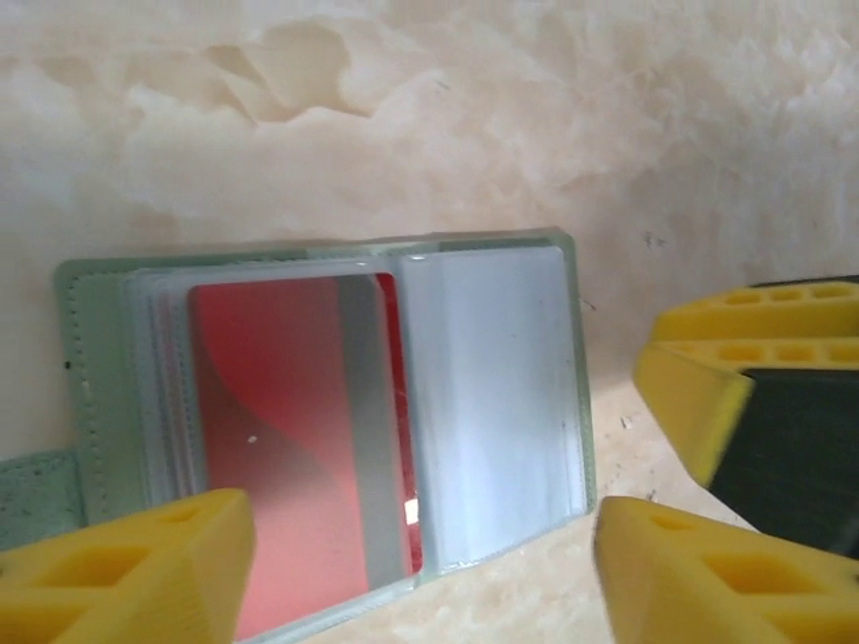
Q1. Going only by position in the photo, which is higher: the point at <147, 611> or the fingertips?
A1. The fingertips.

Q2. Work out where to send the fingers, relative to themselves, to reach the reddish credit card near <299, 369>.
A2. Left 3.2 cm, up 0.3 cm and forward 4.7 cm.

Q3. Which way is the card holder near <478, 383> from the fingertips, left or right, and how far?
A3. Right 1.7 cm.

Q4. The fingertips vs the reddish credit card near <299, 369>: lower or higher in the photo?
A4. Lower.

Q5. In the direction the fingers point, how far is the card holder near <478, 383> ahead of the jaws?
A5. Roughly 7.2 cm.

